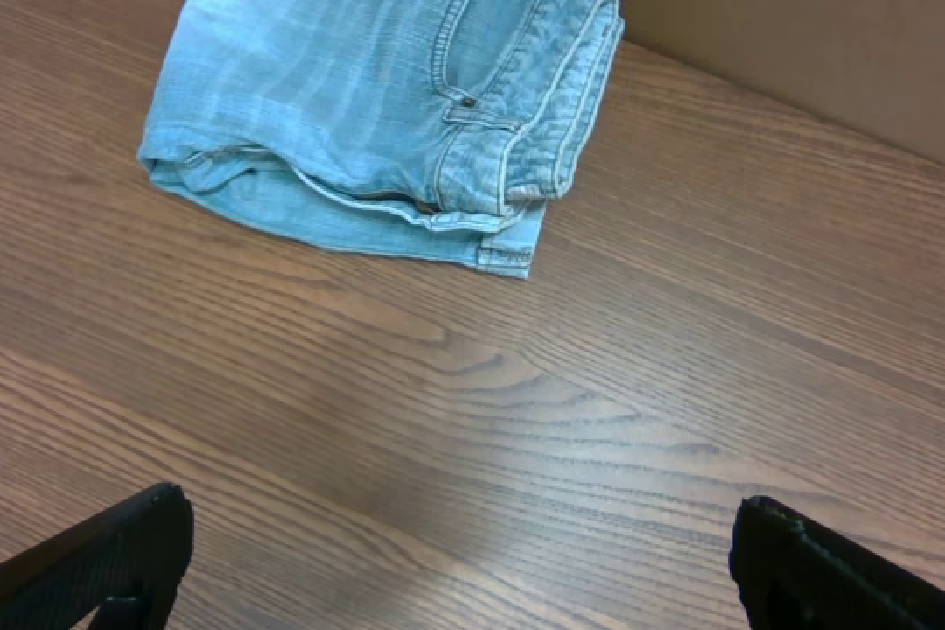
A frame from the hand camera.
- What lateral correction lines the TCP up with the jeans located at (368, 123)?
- Left: 5.8 centimetres.
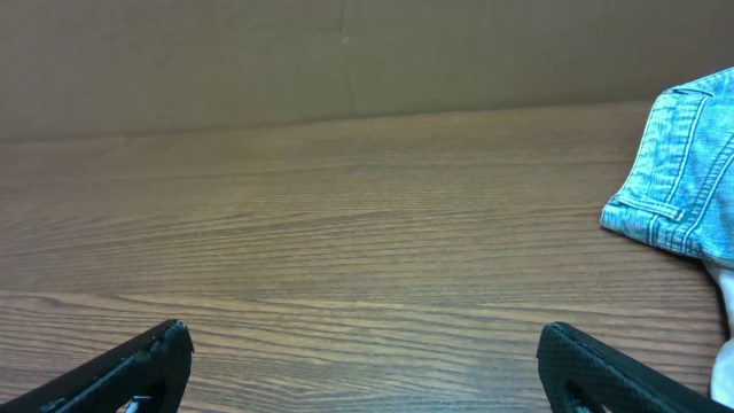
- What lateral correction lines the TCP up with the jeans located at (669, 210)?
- Right: 23.7 centimetres.
